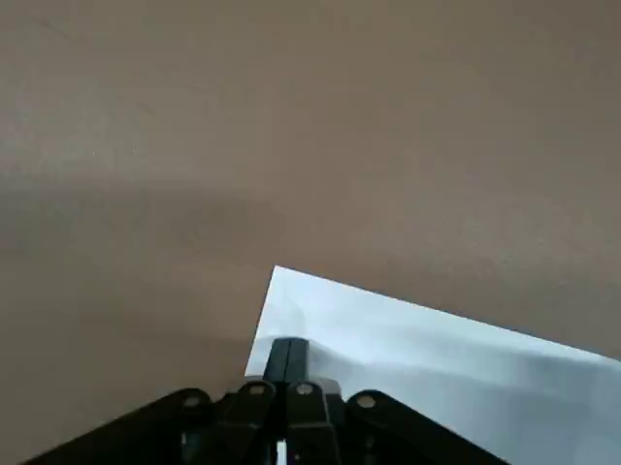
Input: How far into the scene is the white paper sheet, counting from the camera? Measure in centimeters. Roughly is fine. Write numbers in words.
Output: Sixteen centimetres
